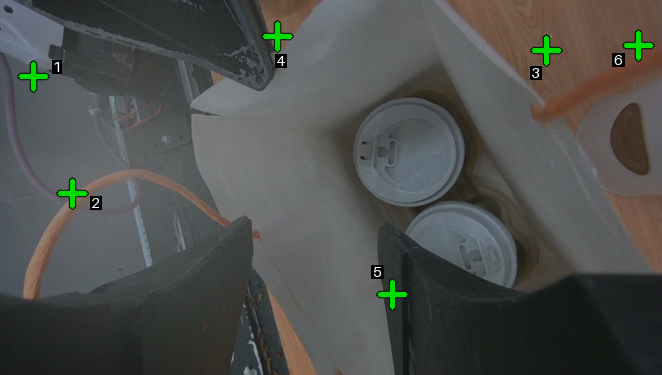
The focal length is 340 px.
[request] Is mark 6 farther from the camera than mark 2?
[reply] no
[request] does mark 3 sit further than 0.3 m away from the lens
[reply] yes
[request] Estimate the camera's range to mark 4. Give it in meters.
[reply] From the lens, mark 4 is about 0.428 m away.
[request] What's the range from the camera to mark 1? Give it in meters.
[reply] Along the camera's viewing axis, mark 1 is 0.505 m out.
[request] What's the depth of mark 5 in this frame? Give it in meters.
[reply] From the lens, mark 5 is about 0.112 m away.
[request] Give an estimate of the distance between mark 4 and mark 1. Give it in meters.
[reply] Mark 4 and mark 1 sit about 0.391 m from each other.
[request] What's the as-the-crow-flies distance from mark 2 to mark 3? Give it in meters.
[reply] Straight-line distance, mark 2 to mark 3: 0.644 m.
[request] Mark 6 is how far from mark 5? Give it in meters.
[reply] Measured in 3D, the distance from mark 5 to mark 6 is 0.420 m.
